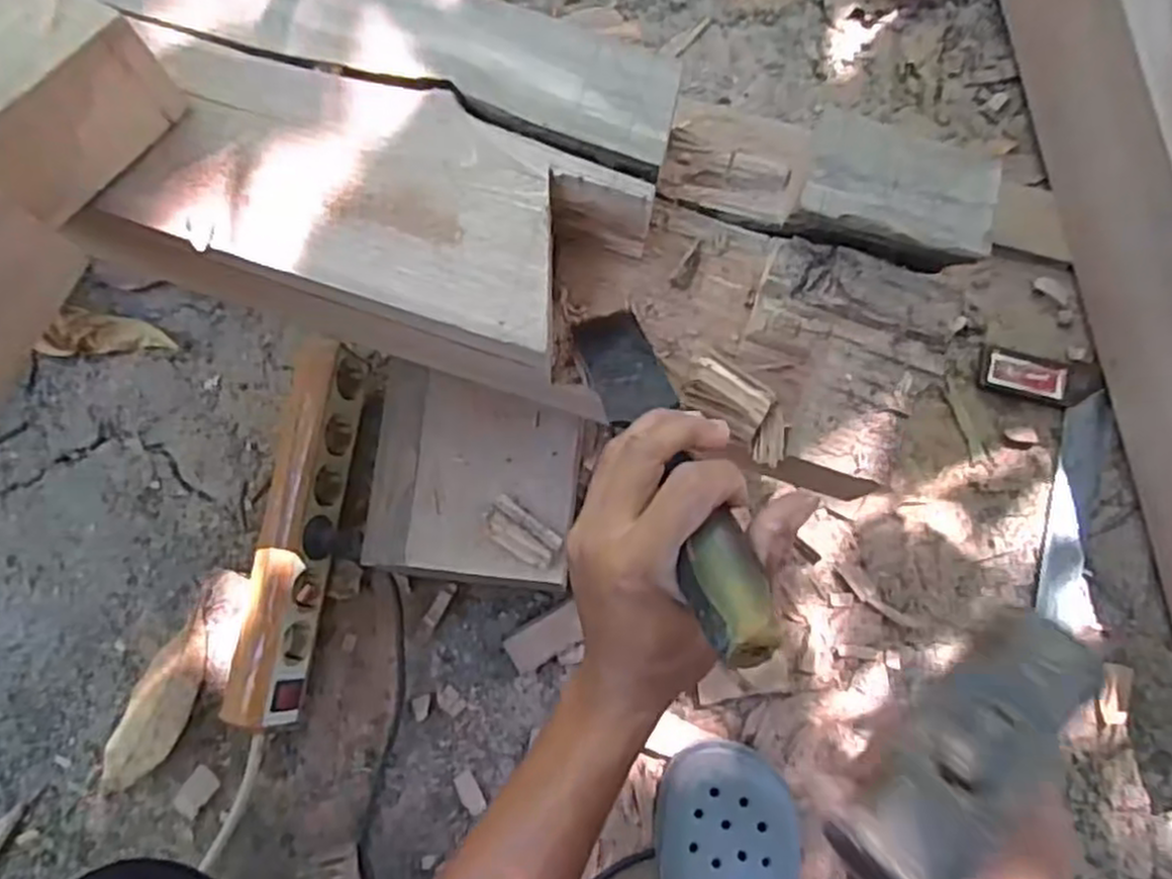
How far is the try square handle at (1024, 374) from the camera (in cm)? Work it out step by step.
Endpoints: (980, 365), (1068, 387)
Real size ≈ 8.5 cm
Size in the image = √((1068 − 980)² + (387 − 365)²) = 91 px
Focal length ≈ 770 px
Distance from the camera = focal length × real size ÷ size in the image = 770 × 8.5 ÷ 91 = 71.9 cm
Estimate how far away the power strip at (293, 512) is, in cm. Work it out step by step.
Endpoints: (340, 344), (255, 730)
Real size ≈ 34.2 cm
Size in the image = √((340 − 255)² + (730 − 344)²) = 395 px
Distance from the camera = focal length × real size ÷ size in the image = 770 × 34.2 ÷ 395 = 66.7 cm
